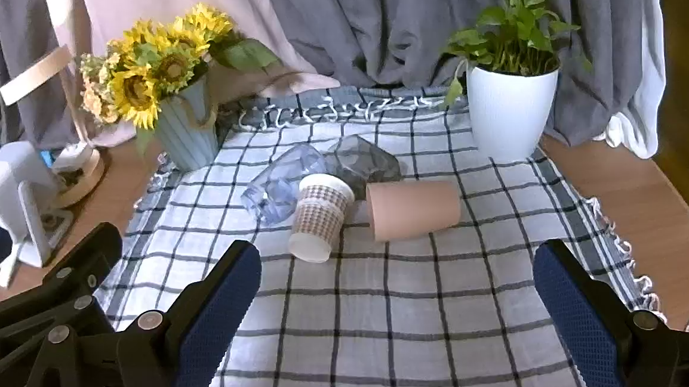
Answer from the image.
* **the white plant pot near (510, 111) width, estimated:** 119 mm
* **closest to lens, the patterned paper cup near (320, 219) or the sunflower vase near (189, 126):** The patterned paper cup
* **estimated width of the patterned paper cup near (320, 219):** 60 mm
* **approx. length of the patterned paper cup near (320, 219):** 110 mm
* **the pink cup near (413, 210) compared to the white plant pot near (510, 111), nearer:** The pink cup
